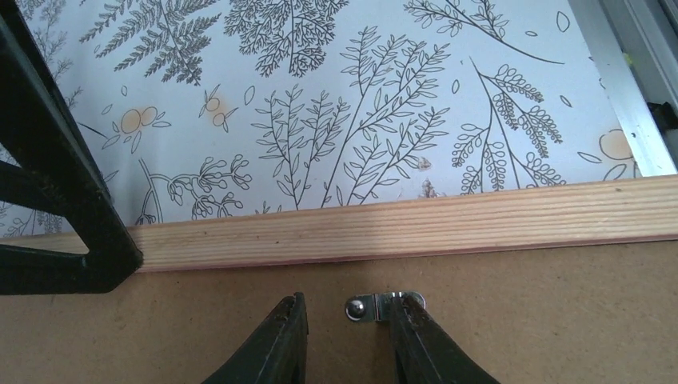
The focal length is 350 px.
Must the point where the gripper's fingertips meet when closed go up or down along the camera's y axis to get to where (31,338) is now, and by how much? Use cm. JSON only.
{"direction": "down", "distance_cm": 2.4}

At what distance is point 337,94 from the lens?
0.138 metres

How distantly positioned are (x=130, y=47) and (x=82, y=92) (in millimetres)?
34

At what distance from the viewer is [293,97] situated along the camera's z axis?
0.469 feet

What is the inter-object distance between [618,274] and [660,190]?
2.6 centimetres

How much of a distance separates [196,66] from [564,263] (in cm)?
16.7

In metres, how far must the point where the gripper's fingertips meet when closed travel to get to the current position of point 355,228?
0.029

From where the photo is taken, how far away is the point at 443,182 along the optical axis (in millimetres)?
117

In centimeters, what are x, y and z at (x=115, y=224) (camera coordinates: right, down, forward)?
(-6.9, 1.0, 10.5)

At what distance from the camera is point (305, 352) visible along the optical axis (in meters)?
0.107

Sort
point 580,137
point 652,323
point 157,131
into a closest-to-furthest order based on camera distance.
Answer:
point 652,323 → point 580,137 → point 157,131

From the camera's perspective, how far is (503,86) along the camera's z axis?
0.401 feet

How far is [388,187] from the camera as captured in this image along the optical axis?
0.121 metres

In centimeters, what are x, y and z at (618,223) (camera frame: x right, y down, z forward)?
(7.7, 0.9, 9.4)

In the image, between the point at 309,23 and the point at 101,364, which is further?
the point at 309,23

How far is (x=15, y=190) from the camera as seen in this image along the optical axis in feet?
0.392

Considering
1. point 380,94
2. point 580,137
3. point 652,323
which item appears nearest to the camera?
point 652,323

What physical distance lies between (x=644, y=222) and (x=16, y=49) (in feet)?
0.498

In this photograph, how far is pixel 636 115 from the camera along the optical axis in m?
0.108

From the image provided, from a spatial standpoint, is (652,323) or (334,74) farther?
(334,74)

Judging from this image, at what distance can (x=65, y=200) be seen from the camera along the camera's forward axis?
0.295 ft

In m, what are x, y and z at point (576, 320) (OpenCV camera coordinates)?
(0.065, 0.035, 0.094)

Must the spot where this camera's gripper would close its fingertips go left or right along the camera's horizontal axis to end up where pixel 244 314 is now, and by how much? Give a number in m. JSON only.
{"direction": "left", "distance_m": 0.034}

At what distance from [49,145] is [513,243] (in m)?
0.123

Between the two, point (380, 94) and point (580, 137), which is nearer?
point (580, 137)

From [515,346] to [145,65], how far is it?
0.195m

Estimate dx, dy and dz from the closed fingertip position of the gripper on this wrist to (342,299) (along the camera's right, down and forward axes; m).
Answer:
(-0.001, 0.000, 0.016)
